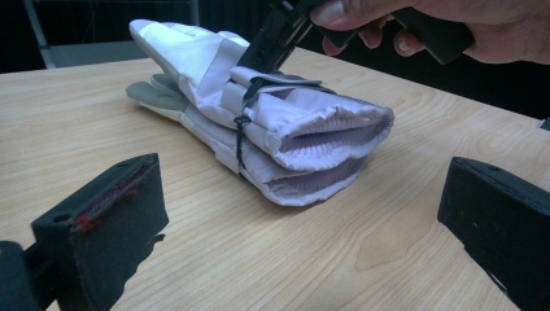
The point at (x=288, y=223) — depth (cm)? about 18.0cm
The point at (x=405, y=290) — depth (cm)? about 14.5cm
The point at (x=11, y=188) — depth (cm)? about 18.9cm
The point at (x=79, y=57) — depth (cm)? about 100.1cm
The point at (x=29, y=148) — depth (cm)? about 23.0cm
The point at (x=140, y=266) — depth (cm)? about 14.7cm
